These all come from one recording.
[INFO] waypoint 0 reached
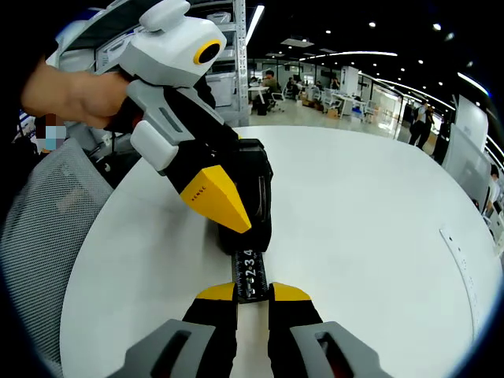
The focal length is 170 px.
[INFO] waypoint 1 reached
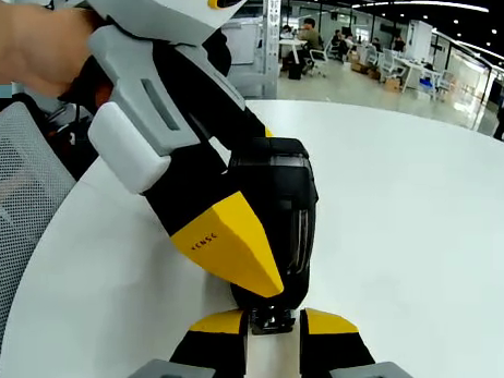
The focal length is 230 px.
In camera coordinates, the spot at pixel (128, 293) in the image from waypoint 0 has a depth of 0.107 meters.
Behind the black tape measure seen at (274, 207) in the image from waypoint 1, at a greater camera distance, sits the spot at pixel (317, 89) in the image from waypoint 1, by 2.946 meters.
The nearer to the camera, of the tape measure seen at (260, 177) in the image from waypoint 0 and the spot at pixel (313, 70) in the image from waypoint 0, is the tape measure seen at (260, 177) in the image from waypoint 0.
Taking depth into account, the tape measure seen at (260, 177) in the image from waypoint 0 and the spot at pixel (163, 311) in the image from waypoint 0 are 0.137 meters apart.
